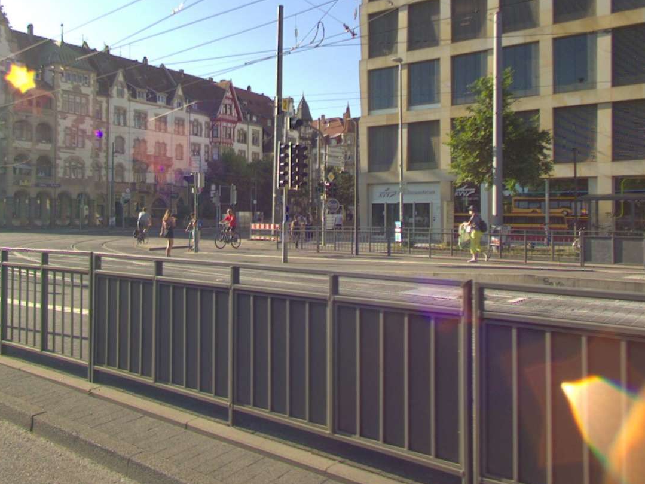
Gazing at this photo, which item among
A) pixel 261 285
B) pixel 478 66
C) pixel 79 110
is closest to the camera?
pixel 261 285

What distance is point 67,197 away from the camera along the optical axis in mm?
62928

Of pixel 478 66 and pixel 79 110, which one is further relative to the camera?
pixel 79 110

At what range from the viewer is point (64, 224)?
64.5 meters

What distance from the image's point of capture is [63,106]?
61.6 metres

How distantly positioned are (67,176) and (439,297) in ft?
196

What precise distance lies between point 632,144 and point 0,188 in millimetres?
54491

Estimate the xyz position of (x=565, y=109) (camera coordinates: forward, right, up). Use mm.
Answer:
(34278, 12811, 7020)

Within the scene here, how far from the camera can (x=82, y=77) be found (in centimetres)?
6370

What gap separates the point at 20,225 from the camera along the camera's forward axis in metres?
60.0

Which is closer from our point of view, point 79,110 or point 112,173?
point 112,173

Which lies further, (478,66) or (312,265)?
(478,66)

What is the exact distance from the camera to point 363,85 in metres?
40.3

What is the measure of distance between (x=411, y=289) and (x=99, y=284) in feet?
22.7

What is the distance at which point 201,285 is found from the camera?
43.0ft

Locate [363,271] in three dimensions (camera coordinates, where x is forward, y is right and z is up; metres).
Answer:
(16.07, 1.02, -0.74)

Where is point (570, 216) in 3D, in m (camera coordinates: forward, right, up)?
(34.28, 12.91, 1.40)

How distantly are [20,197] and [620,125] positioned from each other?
54409 millimetres

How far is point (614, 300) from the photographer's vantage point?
1222 cm

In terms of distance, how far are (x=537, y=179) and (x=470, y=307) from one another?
61.5 ft

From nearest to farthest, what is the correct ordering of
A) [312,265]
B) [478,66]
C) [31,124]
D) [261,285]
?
[261,285], [312,265], [478,66], [31,124]

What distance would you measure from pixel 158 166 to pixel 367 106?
42.6 m

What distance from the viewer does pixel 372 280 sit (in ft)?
50.0
